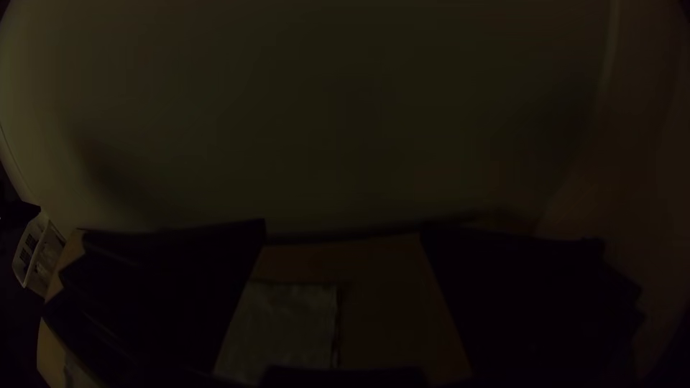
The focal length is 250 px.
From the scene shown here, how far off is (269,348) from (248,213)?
0.23m

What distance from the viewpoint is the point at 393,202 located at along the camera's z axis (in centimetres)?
40.3

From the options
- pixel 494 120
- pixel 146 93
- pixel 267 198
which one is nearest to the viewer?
pixel 146 93

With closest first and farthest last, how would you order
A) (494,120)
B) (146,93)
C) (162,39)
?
(162,39) < (146,93) < (494,120)

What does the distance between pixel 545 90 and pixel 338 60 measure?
33.3 cm

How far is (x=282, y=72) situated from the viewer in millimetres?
263

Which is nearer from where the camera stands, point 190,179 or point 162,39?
point 162,39

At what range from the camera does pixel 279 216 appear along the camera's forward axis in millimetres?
405

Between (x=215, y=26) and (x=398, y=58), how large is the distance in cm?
21.4

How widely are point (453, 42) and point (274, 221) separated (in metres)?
0.39

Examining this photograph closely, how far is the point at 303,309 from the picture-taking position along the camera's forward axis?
1.008ft

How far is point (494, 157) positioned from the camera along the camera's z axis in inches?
14.29

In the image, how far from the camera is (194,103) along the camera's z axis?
10.68 inches

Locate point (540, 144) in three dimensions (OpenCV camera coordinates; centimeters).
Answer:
(36.7, -3.7, 35.4)

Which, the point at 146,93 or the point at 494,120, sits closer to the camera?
the point at 146,93

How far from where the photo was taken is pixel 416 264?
347 mm

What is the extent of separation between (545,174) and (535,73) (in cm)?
25.8

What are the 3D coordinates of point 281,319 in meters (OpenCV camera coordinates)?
(-0.089, 0.223, 0.295)

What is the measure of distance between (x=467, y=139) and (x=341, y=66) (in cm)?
21.4

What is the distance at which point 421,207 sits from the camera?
1.369 ft

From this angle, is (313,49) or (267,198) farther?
(267,198)

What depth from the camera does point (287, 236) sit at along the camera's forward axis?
1.405 ft

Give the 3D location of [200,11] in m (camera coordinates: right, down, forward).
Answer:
(-0.161, -0.171, 0.203)
